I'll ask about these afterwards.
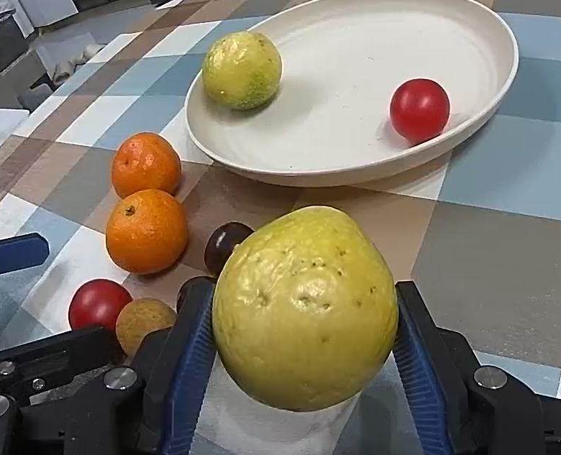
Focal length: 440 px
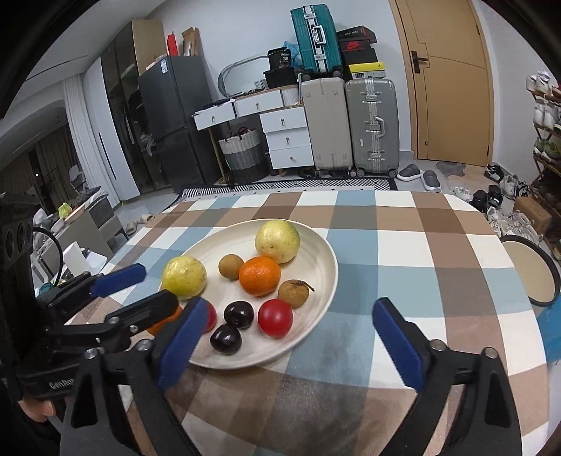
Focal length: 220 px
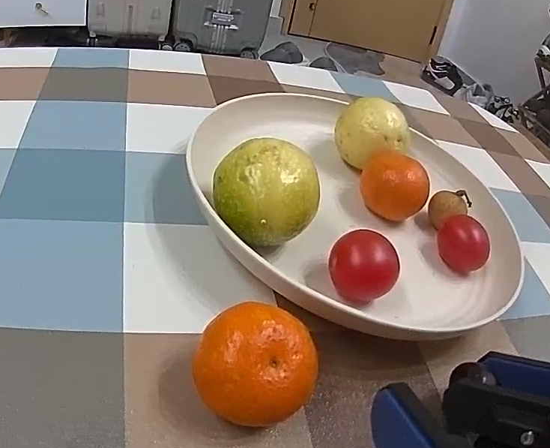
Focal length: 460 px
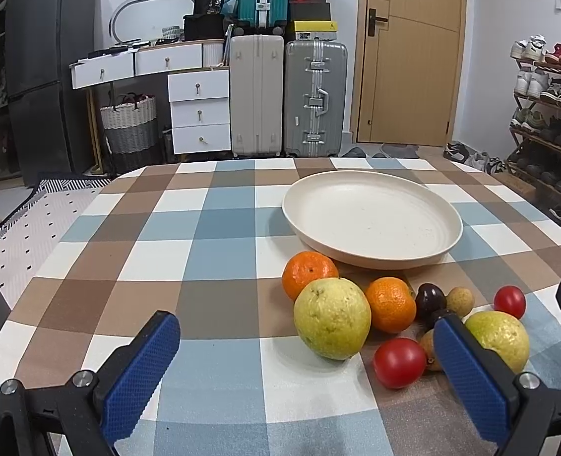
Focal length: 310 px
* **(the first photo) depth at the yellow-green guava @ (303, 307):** 9.5 cm.
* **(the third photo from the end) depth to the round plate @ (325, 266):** 22.9 cm.
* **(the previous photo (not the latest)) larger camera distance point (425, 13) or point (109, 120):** Point (425, 13).
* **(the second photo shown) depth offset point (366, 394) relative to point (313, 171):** -197.2 cm.
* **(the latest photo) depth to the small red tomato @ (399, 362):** 17.0 cm.
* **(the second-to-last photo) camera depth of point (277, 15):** 283.9 cm.
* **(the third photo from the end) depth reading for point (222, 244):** 29.9 cm.
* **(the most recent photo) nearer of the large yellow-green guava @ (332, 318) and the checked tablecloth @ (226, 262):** The large yellow-green guava.
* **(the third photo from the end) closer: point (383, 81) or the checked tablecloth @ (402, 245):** The checked tablecloth @ (402, 245).
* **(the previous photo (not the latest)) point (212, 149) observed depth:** 28.5 cm.
